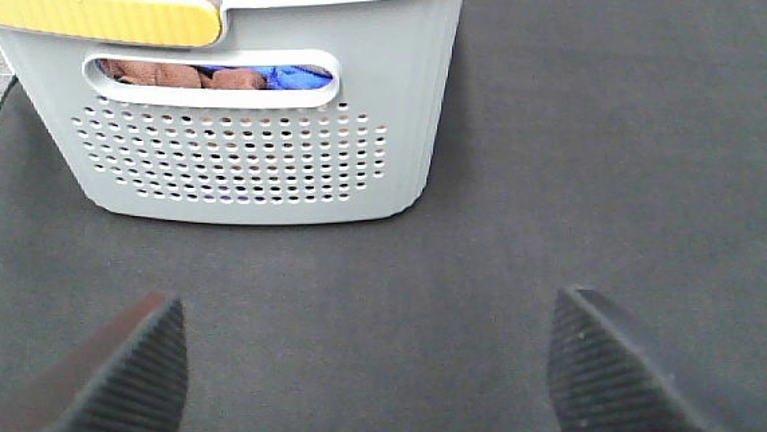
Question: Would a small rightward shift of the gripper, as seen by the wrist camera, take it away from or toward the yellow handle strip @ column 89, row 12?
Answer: away from

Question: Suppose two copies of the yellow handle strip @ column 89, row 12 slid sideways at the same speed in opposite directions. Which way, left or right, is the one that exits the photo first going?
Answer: left

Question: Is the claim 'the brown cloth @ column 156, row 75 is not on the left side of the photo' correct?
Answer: no

